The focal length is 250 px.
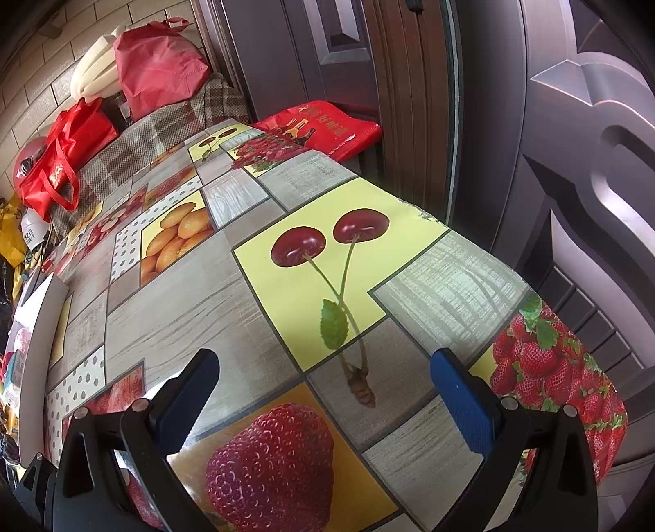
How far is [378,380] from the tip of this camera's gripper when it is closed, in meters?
0.033

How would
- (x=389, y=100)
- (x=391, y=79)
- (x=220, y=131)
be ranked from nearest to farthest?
1. (x=391, y=79)
2. (x=389, y=100)
3. (x=220, y=131)

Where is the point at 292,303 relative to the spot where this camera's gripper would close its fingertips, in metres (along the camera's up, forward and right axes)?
(0.021, 0.018, -0.020)

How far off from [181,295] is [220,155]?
271 millimetres

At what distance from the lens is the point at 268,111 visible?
62.7cm

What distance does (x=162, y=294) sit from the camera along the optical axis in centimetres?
18.3

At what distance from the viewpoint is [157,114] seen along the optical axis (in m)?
0.464

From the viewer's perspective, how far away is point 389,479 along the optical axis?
3.19 inches

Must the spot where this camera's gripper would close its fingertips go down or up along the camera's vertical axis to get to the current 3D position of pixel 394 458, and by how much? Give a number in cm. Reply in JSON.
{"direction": "down", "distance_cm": 4.3}

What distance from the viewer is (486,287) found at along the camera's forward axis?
12.1cm

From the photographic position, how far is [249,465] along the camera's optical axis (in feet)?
0.309

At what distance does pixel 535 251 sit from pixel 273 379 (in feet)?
1.452

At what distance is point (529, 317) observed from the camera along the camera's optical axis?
10.3 cm

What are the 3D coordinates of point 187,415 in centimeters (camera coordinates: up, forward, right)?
(-5.1, 7.2, -5.0)

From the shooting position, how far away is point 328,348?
0.413 ft

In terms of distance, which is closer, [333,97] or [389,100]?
[389,100]

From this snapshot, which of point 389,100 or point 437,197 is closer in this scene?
point 389,100

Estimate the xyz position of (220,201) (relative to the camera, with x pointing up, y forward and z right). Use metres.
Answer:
(0.081, 0.245, -0.112)

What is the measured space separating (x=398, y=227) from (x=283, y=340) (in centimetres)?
10.3

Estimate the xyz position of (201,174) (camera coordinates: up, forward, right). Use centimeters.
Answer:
(15.0, 31.5, -17.9)

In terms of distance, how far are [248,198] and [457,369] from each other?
22.5 cm

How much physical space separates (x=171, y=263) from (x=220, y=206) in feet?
0.253

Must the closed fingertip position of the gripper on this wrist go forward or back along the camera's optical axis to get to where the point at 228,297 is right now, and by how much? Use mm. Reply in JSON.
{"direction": "forward", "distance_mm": 34}

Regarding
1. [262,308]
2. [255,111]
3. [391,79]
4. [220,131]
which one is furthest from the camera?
[255,111]

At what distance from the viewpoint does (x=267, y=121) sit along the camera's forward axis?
622 millimetres

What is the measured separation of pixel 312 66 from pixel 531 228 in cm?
67.5

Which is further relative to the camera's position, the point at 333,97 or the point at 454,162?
the point at 333,97
